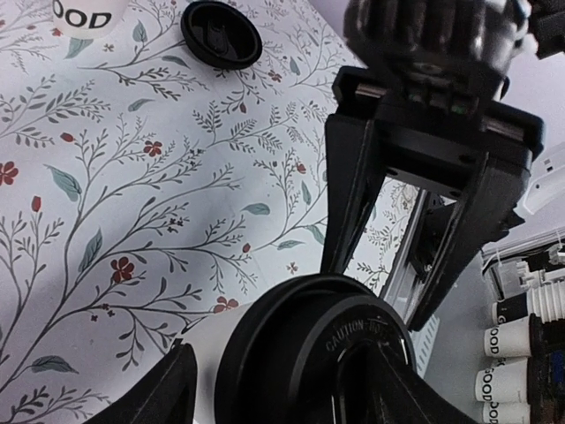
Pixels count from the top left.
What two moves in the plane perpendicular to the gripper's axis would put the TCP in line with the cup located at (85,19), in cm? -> To center the cup located at (85,19) on the tool axis, the gripper moves 14.7 cm left and 14.4 cm up.
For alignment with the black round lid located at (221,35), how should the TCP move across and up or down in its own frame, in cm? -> It's 6.3 cm left and 13.0 cm up in the gripper's frame.
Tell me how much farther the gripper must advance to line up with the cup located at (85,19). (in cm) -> Something like 14.5 cm.
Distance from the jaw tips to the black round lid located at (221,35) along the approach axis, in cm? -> Estimated 26.2 cm.
